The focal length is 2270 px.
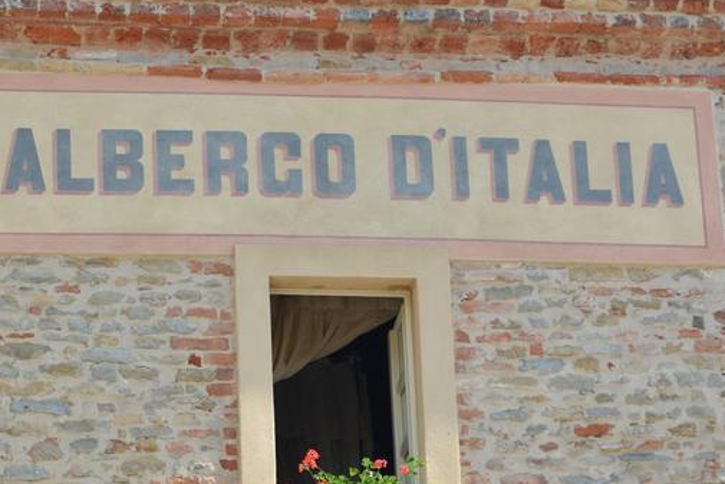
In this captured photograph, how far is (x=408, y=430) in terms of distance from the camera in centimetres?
1058

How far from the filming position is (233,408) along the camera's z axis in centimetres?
1023

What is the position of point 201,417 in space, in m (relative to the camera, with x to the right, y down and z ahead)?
(-0.72, 0.79, 10.18)

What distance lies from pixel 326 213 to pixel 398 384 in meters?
0.88

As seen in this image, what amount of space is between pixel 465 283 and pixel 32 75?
7.46ft

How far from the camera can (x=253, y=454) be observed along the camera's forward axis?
10120 millimetres

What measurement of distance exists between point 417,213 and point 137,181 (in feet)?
4.39

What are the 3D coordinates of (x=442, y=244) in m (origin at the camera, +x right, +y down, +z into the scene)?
(0.38, 0.01, 10.74)

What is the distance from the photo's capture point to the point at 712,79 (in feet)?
37.0

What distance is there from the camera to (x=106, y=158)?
10.6 metres

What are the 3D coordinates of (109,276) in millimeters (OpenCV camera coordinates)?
(-1161, 158, 10384)

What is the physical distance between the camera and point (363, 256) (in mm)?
10642

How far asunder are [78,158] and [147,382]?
45.5 inches

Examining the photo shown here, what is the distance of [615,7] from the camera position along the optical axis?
1115 centimetres

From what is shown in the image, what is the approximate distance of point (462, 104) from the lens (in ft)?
36.2

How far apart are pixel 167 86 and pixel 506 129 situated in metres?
1.65

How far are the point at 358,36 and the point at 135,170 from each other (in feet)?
4.22

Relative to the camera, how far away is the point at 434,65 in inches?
436
